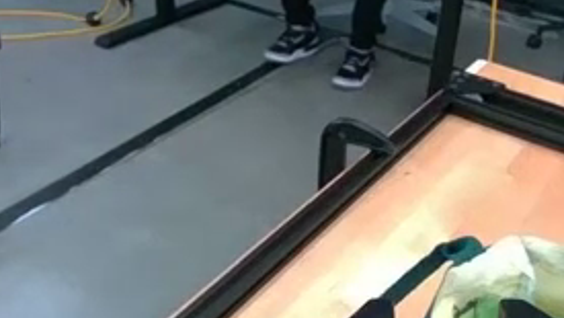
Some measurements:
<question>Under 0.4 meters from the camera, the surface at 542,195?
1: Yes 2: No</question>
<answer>2: No</answer>
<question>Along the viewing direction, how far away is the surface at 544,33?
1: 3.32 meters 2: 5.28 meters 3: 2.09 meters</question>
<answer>1: 3.32 meters</answer>
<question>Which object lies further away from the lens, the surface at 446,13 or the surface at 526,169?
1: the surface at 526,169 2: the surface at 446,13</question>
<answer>2: the surface at 446,13</answer>
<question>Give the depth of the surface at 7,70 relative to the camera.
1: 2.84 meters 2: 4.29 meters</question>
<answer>1: 2.84 meters</answer>
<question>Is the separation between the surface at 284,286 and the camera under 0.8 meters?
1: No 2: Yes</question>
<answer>2: Yes</answer>
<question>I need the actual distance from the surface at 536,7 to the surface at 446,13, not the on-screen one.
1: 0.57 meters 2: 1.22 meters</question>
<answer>2: 1.22 meters</answer>
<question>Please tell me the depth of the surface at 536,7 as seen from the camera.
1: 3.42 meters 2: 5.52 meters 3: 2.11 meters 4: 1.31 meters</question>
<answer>1: 3.42 meters</answer>
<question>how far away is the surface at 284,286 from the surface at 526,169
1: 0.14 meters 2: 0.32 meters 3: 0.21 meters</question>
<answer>2: 0.32 meters</answer>
